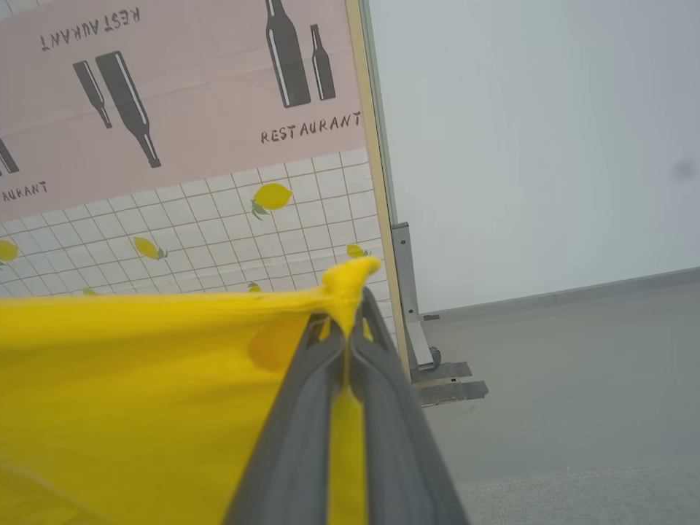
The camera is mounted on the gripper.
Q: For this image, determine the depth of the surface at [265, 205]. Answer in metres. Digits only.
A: 0.662
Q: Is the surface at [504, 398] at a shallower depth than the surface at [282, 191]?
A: no
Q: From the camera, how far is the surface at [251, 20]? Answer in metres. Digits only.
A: 0.513
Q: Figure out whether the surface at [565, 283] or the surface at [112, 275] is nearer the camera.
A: surface at [112, 275]
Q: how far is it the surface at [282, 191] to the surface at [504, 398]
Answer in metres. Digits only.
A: 0.662
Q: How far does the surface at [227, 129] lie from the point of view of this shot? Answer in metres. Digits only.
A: 0.591
